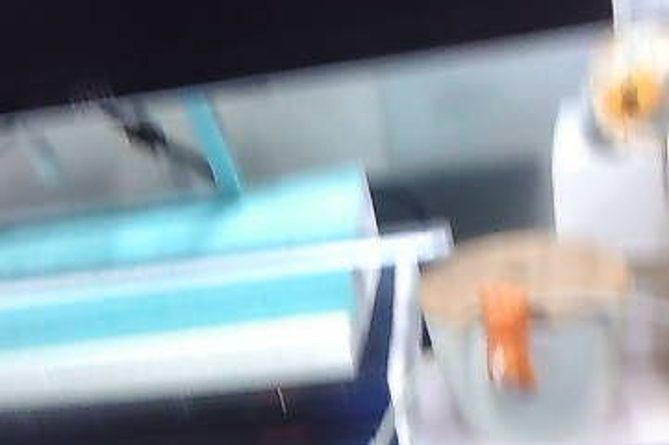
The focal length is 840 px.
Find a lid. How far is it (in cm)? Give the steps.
Position in the image: (553, 267)
Endpoints: (421, 284), (626, 266)
Apparent span = sqrt((626 - 421)**2 + (284 - 266)**2) = 206 px
Actual span ~ 9.8 cm
Distance from the camera = focal length * actual span / apparent span = 840 * 9.8 / 206 = 40.0 cm
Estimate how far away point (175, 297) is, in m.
0.42
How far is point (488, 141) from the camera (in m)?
0.60
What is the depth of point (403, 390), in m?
0.41
